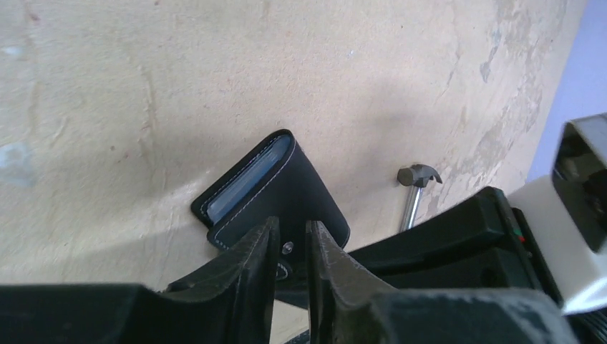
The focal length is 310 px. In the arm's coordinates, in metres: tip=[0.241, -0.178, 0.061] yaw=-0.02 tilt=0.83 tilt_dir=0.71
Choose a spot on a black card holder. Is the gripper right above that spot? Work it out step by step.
Black card holder: pixel (287, 193)
Where the gripper would land: (250, 199)
Gap right in the image: about 0.026 m
Gap up in the image: about -0.003 m
Image right, in the arm's axes = (cos(yaw), sin(yaw)) = (cos(-0.02), sin(-0.02)) = (1.000, -0.020)
Image up, in the arm's axes = (-sin(yaw), cos(yaw)) = (0.020, 1.000)
Move = gap right * image right + gap up * image up = 0.026 * (1.000, -0.020) + (-0.003) * (0.020, 1.000) = (0.026, -0.004) m
New position = tip + move = (0.241, -0.178) + (0.026, -0.004) = (0.267, -0.182) m
Distance to move = sqrt(0.026^2 + (-0.004)^2) = 0.026 m
Lined up (within 0.02 m)? 0.026 >= 0.02, so no
